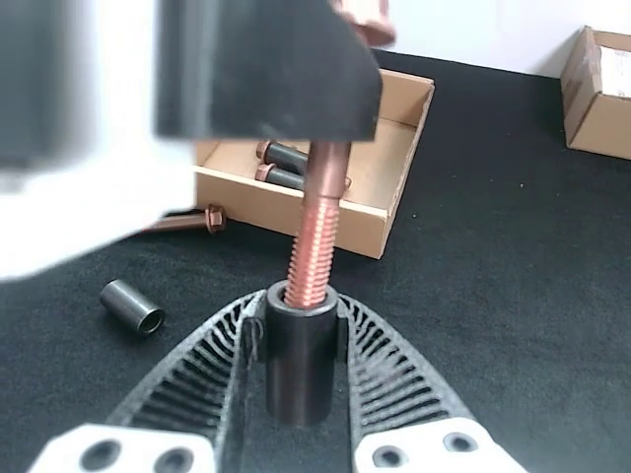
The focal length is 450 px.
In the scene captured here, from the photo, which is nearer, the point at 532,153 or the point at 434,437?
the point at 434,437

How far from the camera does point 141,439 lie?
7.3cm

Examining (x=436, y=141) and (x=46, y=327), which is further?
(x=436, y=141)

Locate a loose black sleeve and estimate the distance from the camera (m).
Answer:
(131, 306), 0.248 m

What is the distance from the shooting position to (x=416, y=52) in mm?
454

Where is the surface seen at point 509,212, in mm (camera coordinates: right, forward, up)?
(143, 322, 12)

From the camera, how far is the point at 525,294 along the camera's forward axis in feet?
0.909

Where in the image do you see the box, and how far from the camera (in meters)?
(380,192), 0.330 meters

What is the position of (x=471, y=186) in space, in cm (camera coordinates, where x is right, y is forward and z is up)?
(12.3, 34.1, 3.2)

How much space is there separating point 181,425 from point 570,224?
31.3cm

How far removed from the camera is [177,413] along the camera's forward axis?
8.3cm

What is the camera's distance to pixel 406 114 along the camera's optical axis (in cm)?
36.6

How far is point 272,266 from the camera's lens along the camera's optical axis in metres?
0.289

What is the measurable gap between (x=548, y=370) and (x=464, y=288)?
0.206 ft

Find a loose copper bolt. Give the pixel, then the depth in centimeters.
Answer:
(192, 222), 30.1 centimeters

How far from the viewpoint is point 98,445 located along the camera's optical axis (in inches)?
2.84

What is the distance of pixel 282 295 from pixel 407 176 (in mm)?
250

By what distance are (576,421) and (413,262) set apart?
12.1cm

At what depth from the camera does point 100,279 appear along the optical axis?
0.280 meters

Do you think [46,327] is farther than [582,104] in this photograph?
No
